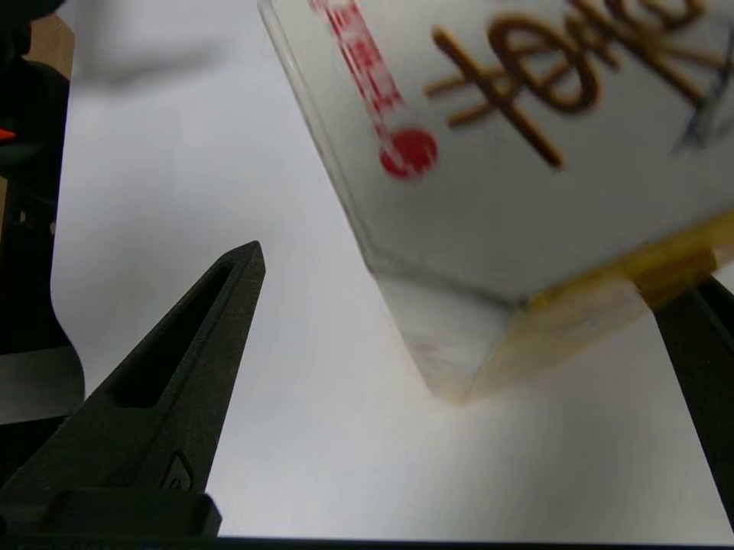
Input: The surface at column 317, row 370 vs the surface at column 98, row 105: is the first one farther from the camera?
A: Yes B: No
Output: B
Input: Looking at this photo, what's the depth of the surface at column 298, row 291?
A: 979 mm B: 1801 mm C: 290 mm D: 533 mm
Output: C
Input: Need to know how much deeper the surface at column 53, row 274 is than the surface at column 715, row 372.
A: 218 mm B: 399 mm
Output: A
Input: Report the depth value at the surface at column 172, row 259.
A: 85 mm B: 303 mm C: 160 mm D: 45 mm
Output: B
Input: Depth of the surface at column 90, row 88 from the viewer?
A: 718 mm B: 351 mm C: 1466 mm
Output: B
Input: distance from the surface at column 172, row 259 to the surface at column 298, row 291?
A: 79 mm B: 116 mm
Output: A
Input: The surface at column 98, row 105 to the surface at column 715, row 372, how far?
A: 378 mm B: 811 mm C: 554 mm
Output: A
